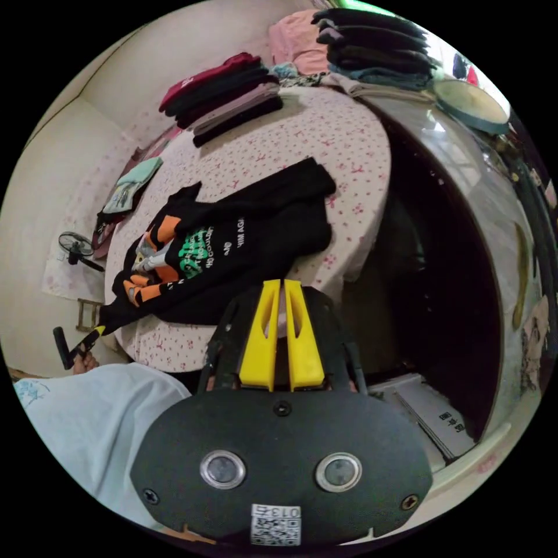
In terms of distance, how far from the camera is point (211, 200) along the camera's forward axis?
31.0 cm

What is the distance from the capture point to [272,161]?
0.28 m

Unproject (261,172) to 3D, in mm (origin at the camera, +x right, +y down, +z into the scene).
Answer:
(-32, -219, 280)

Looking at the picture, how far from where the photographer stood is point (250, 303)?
0.10m

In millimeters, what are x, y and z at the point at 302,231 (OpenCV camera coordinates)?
(32, -68, 206)

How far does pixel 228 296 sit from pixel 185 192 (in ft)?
1.04

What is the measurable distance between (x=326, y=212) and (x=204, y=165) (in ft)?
1.29

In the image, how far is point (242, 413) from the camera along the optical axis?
0.04m

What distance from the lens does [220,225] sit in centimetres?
25.4

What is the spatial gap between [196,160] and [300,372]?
62.4 centimetres

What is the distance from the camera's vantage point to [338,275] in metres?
0.20

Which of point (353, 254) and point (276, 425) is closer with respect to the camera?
point (276, 425)

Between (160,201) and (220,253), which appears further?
(160,201)

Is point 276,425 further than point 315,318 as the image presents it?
No

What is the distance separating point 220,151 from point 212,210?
295mm

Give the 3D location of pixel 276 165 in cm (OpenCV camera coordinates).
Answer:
(-0.3, -23.2, 27.3)

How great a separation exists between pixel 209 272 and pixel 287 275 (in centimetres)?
12.1

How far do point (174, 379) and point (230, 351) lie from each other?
10.91 inches

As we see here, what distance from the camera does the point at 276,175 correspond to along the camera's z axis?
0.26 metres

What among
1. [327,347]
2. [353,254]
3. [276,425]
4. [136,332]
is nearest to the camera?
[276,425]

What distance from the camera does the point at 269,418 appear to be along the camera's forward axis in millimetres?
42

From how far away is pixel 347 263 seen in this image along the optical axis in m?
0.20

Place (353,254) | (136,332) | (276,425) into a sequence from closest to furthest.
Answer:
(276,425) < (353,254) < (136,332)
